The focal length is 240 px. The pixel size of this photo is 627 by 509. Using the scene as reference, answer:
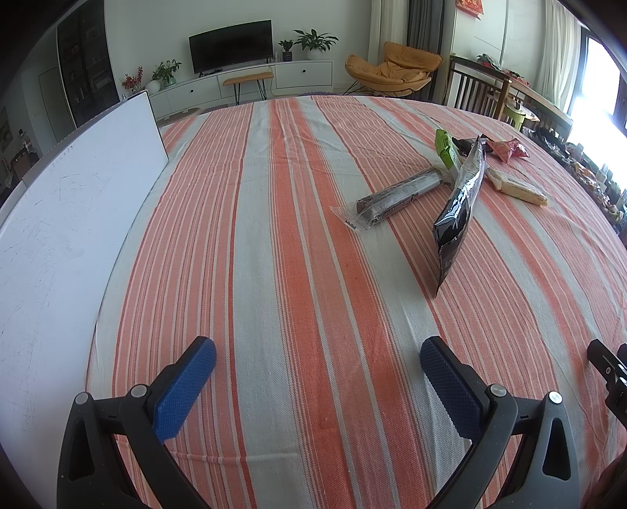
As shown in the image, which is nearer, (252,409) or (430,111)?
(252,409)

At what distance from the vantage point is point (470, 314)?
12.4 centimetres

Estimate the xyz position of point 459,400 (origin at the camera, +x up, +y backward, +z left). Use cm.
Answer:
(-4.7, -6.7, -5.2)

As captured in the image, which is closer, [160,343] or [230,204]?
[160,343]

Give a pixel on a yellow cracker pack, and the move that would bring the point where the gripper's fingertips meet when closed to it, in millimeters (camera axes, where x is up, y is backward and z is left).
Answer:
(517, 188), offset (128, -61, -228)

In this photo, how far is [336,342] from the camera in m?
0.119

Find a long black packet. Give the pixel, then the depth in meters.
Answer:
[461,201], 0.129 meters

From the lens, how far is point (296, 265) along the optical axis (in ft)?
0.482

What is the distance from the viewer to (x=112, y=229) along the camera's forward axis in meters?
0.146

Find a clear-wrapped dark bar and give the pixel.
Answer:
(399,195)

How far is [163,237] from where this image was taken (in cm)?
16.5

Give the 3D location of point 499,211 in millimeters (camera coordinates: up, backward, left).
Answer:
(58, -184, -182)

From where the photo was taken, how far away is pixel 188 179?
213 mm

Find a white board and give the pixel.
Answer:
[58,219]

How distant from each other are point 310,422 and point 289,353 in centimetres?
3.6

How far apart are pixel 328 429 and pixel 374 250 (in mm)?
109

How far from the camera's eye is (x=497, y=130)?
1.200 feet

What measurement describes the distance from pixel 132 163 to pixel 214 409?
0.226m

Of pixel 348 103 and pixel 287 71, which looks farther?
pixel 287 71

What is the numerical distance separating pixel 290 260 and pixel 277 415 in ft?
0.296

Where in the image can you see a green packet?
(444, 147)

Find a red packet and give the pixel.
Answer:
[509,148]

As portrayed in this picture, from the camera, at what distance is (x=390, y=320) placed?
0.125 m
